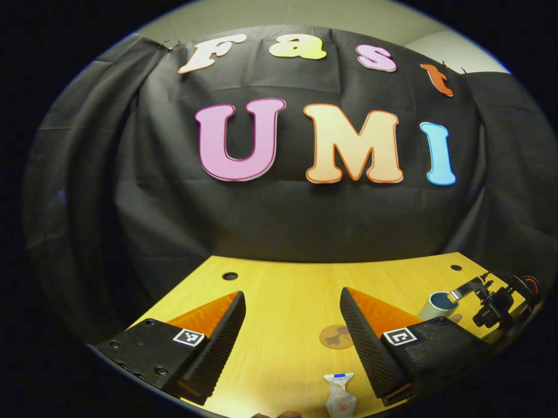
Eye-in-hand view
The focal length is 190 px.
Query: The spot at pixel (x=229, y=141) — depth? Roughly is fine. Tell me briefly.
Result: 55 cm from the camera.
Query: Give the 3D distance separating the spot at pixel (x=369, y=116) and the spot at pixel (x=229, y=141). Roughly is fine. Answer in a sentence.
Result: They're about 47 cm apart.
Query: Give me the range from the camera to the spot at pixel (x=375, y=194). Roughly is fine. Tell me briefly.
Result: 55 cm from the camera.
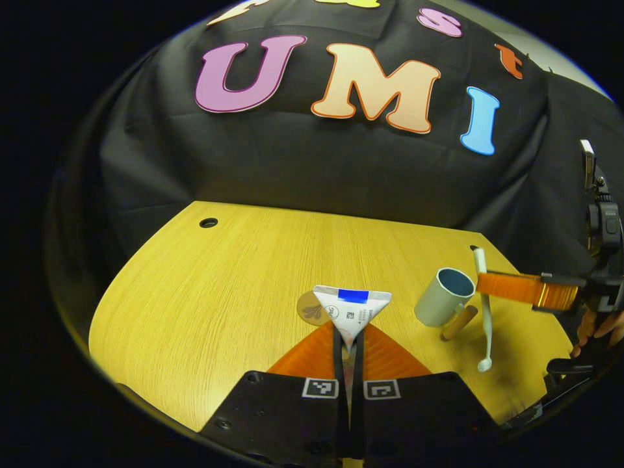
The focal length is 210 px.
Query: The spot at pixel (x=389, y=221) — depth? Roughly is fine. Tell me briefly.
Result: 65 cm from the camera.
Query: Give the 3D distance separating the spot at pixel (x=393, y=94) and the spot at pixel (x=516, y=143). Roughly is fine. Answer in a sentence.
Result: They're about 55 cm apart.
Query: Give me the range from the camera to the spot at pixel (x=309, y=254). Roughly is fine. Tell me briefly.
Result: 45 cm from the camera.
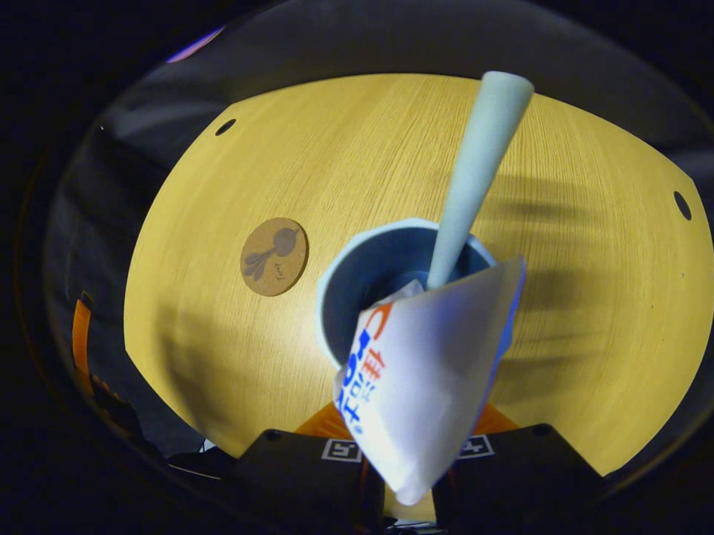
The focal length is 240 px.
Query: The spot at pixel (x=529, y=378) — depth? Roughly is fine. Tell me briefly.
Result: 14 cm from the camera.
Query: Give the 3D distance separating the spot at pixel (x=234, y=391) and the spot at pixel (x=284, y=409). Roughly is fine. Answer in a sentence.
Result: They're about 7 cm apart.
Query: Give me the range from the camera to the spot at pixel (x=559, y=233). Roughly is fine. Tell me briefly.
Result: 16 cm from the camera.
